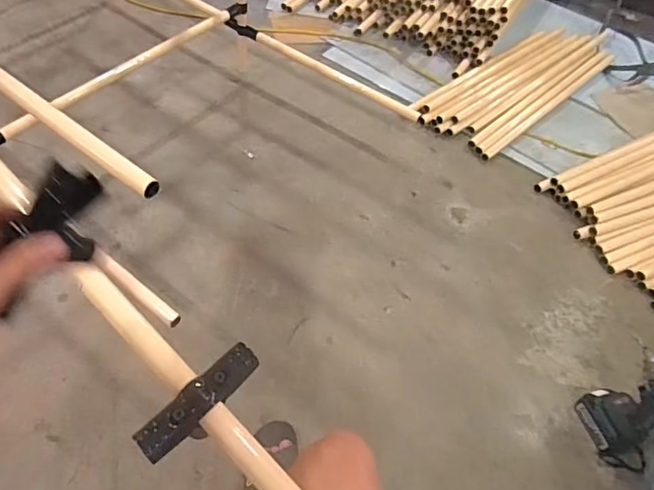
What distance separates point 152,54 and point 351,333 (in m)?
0.88

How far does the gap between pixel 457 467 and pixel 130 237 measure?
87.9 cm

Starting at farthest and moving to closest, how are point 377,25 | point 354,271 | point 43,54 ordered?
point 377,25
point 43,54
point 354,271

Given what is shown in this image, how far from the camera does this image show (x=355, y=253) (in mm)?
1263

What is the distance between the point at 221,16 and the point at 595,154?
112.5 cm

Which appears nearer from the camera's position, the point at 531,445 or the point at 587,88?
the point at 531,445

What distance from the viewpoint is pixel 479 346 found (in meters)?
1.17

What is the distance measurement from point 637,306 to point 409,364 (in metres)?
0.59

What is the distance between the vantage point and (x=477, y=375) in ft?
3.73

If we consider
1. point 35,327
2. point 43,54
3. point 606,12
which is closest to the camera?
point 35,327

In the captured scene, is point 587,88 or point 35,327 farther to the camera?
point 587,88

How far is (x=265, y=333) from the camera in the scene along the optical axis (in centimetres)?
110.6

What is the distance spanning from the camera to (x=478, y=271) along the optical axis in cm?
127.7

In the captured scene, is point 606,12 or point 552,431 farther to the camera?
point 606,12

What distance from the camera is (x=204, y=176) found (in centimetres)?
133.1

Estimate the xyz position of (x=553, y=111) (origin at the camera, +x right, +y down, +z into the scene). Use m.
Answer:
(0.691, -0.409, 1.632)

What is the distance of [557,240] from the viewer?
1355 mm

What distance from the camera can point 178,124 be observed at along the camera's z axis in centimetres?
145.1

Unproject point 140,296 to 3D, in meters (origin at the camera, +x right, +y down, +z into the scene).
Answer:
(-0.323, 0.090, 0.868)

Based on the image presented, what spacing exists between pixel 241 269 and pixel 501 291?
617mm

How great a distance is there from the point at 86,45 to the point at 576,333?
65.02 inches

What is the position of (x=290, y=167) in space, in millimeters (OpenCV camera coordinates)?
(-102, -211, 1404)

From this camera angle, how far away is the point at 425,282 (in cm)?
123.7
